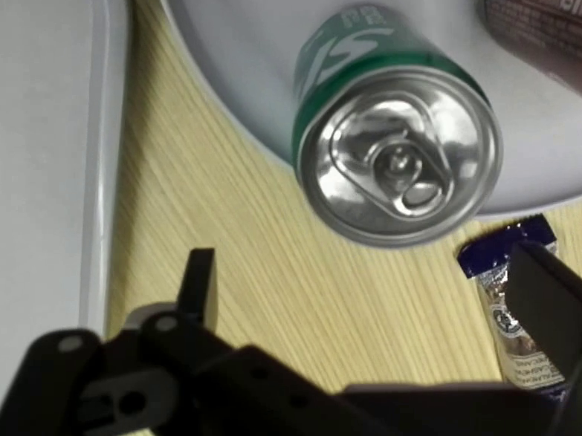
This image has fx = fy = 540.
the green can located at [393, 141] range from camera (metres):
0.14
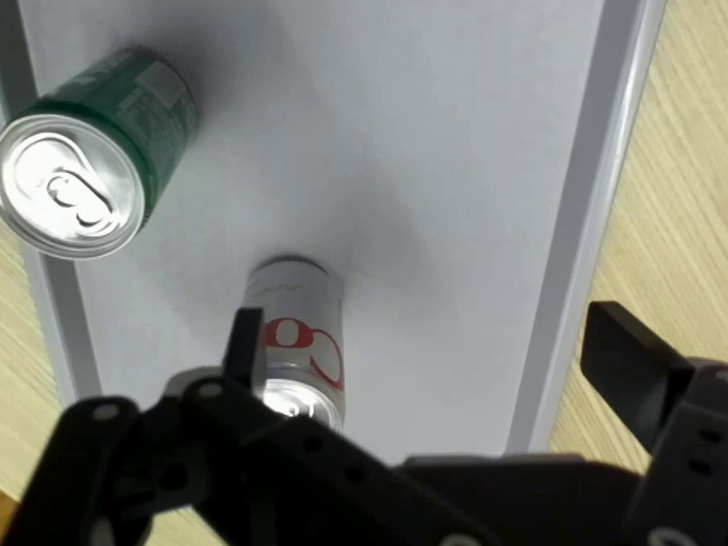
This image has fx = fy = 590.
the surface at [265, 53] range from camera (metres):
0.27
